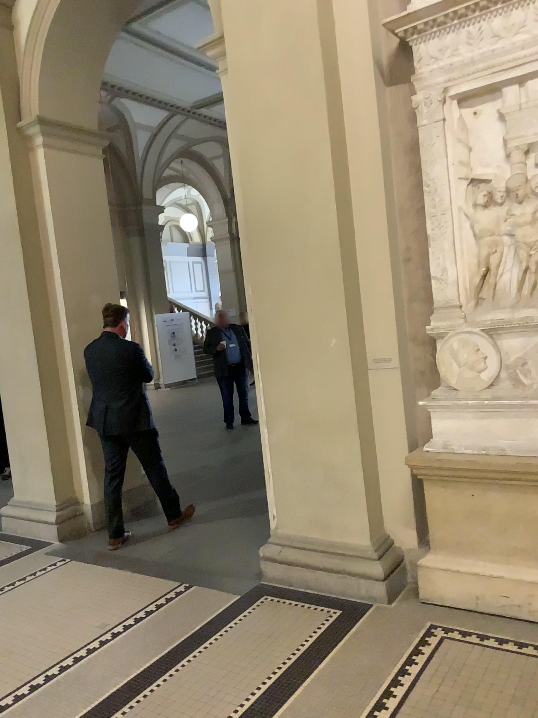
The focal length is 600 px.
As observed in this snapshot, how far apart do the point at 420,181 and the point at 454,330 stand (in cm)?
82

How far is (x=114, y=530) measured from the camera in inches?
174

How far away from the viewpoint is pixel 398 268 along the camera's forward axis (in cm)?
325

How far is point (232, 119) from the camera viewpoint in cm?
338

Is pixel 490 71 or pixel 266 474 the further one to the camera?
pixel 266 474

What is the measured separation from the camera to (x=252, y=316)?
3.48 metres

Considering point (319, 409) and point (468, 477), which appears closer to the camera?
point (468, 477)

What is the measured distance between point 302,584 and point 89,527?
213 centimetres

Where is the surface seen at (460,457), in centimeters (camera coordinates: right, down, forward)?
(94, 48, 293)

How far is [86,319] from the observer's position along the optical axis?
4912mm

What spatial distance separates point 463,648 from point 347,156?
2425mm

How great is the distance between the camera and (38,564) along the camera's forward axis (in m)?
4.09

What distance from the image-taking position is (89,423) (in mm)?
4484

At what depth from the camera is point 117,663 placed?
9.14ft

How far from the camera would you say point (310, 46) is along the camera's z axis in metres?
3.08

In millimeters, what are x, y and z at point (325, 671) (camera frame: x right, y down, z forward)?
(237, 1316, 2531)

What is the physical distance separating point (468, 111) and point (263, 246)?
1.25 meters

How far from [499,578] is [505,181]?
1.87m

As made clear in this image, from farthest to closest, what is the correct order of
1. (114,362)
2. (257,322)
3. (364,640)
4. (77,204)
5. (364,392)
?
(77,204) > (114,362) > (257,322) > (364,392) > (364,640)

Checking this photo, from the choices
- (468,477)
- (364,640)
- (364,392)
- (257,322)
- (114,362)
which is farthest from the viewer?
(114,362)

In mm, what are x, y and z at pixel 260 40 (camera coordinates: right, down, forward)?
(-45, -1712, 3224)

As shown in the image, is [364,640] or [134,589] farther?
[134,589]

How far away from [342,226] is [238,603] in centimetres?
210
